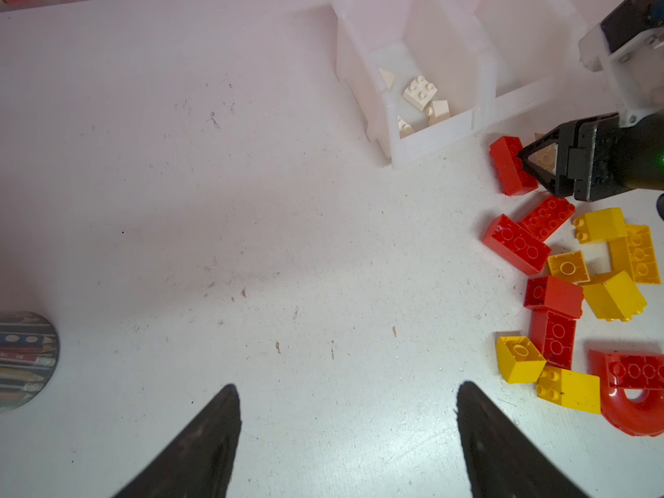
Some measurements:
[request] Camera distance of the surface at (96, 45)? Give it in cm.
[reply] 36.7 cm
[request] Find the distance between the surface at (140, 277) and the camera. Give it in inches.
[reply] 12.0 in
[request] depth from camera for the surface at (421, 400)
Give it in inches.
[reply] 11.2 in
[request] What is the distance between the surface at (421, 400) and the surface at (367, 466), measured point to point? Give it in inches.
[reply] 3.1 in
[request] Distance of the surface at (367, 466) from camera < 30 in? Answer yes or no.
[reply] Yes
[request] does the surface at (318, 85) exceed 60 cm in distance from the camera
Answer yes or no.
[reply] No
